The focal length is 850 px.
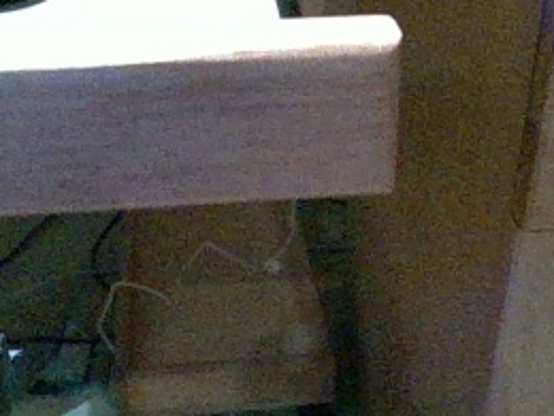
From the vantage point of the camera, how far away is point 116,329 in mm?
1044

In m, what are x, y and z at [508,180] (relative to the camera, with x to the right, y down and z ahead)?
(0.122, -0.015, 0.446)

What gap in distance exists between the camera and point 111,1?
28.7cm

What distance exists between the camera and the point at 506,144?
0.445 m

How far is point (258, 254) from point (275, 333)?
15.3 cm

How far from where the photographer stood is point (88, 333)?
115.8 cm

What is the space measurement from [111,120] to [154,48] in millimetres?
25

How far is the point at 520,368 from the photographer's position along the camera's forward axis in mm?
488

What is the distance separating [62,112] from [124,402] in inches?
31.13

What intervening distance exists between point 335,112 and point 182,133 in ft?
0.152

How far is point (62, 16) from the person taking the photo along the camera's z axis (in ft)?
0.905

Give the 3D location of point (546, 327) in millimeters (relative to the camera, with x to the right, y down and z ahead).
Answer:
(149, 66, 472)

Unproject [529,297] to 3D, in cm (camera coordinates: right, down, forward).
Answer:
(13.6, 4.8, 45.9)

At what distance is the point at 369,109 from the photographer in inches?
10.01

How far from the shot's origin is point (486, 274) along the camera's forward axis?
49.0cm

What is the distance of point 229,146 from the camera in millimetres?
256
